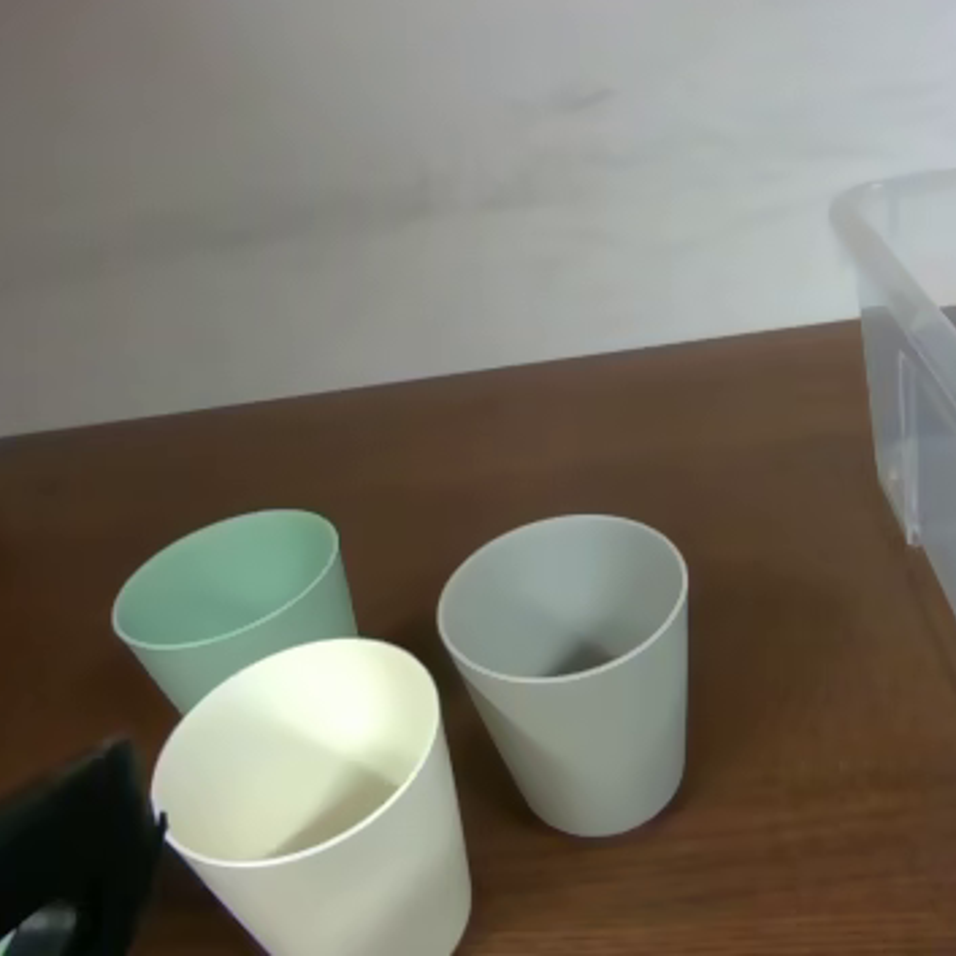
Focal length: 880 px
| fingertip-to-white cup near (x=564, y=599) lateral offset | 0.5 cm left |
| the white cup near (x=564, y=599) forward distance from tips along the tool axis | 18.8 cm |
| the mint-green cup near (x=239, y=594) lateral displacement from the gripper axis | 13.4 cm left |
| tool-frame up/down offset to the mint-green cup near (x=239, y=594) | 12.4 cm down |
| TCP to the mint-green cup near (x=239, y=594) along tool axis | 21.8 cm |
